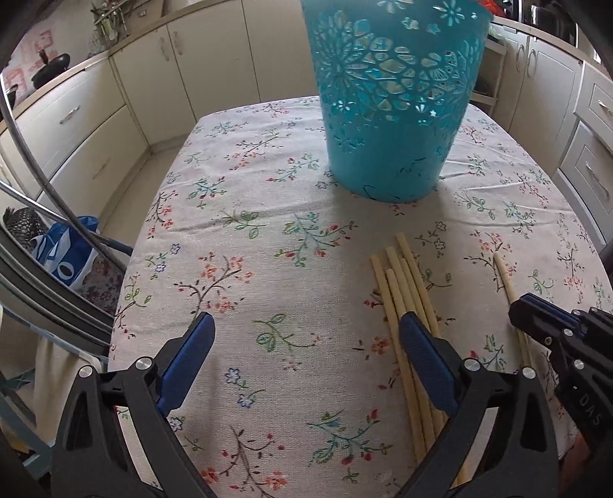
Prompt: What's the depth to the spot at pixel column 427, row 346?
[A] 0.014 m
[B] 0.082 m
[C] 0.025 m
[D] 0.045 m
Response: B

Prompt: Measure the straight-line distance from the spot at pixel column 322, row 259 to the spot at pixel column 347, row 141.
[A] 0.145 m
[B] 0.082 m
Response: B

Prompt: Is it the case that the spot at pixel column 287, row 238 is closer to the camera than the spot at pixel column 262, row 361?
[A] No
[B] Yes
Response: A

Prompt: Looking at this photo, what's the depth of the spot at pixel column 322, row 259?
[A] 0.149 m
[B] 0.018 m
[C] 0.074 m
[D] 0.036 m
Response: A

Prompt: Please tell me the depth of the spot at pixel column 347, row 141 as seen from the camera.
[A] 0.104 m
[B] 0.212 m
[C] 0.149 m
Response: C

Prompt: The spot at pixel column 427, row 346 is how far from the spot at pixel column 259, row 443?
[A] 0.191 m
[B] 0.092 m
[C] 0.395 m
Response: B

